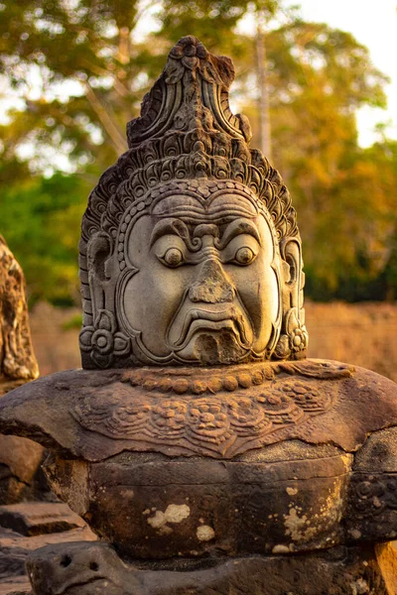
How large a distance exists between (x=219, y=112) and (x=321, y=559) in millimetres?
2113

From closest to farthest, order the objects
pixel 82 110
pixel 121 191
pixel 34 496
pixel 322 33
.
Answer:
pixel 121 191 < pixel 34 496 < pixel 82 110 < pixel 322 33

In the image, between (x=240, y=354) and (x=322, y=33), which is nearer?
(x=240, y=354)

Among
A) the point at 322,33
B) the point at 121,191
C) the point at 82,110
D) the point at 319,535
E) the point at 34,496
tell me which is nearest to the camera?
the point at 319,535

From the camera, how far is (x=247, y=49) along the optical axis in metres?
14.7

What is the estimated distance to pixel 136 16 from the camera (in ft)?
40.0

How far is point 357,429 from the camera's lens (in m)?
3.12

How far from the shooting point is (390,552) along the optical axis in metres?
3.31

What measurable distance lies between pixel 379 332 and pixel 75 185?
7056 mm

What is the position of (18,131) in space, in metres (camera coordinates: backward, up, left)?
(-20.02, 4.57, 4.96)

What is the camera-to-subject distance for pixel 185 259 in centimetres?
332

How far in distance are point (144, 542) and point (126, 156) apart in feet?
5.90

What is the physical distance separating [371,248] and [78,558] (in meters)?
20.5

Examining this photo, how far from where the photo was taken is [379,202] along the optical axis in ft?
64.0

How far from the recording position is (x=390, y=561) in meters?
3.26

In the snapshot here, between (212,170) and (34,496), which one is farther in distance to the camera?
(34,496)

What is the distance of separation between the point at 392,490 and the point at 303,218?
17734 millimetres

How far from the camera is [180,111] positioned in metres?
3.55

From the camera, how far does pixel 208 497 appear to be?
2.87 meters

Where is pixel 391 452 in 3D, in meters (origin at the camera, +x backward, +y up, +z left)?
(-3.12, -0.67, -0.83)

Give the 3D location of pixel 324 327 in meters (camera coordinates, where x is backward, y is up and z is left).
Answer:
(-12.89, -0.54, -2.22)

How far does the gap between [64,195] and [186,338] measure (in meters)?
13.0

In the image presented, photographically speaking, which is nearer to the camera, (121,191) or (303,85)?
(121,191)
